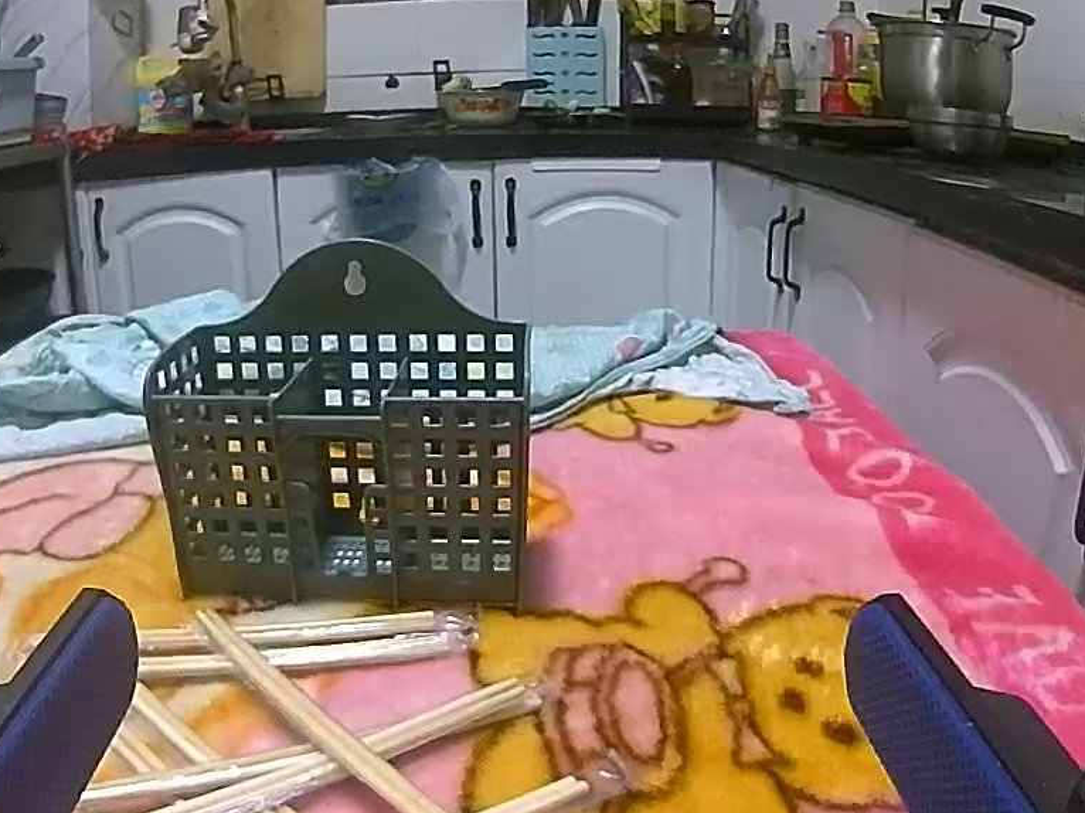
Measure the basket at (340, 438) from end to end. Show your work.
Physical size ≈ 17.4 cm
Edge pixels: (337, 242), (337, 598)
Apparent size = 598 - 242 = 356 px
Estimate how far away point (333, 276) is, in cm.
42.8
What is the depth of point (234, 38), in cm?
187.3
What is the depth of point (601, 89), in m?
2.001
